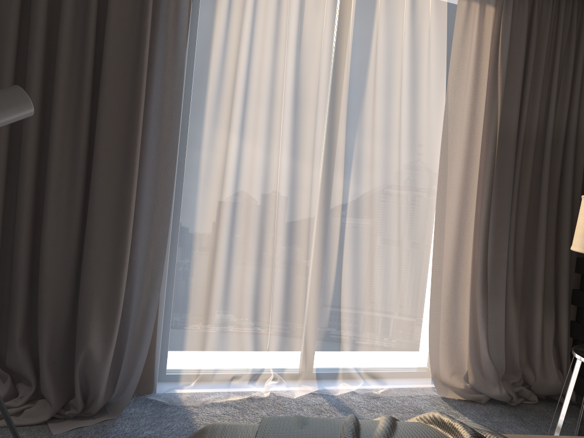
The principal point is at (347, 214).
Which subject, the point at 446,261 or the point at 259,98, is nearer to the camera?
the point at 259,98

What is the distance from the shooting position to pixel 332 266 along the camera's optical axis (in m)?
2.74

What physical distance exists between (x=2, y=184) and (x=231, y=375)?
1422 millimetres

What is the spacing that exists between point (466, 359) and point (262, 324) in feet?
3.98

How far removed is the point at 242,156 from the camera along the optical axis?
257 centimetres

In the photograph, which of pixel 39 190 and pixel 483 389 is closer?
pixel 39 190

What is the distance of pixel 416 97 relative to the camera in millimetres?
2863

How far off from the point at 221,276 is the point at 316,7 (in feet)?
4.91

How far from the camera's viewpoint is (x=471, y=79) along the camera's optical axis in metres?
2.96

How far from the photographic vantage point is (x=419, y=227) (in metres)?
2.94

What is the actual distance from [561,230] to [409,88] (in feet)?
4.28

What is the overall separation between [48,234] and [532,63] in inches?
108

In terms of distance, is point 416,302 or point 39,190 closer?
point 39,190

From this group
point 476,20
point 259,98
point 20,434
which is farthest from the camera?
point 476,20

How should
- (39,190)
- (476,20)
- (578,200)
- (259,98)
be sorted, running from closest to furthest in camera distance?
(39,190) → (259,98) → (476,20) → (578,200)

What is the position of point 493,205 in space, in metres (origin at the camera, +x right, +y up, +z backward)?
(0.88, 0.05, -3.02)

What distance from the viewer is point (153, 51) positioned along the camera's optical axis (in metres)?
2.42

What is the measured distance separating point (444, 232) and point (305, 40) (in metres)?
1.34

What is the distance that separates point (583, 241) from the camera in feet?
6.42

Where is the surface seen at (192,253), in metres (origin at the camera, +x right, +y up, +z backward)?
(-0.78, -0.20, -2.54)

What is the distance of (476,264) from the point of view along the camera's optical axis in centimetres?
300

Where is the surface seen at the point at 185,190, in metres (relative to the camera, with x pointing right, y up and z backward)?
(-0.81, 0.12, -2.52)

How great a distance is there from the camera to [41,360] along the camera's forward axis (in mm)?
2179
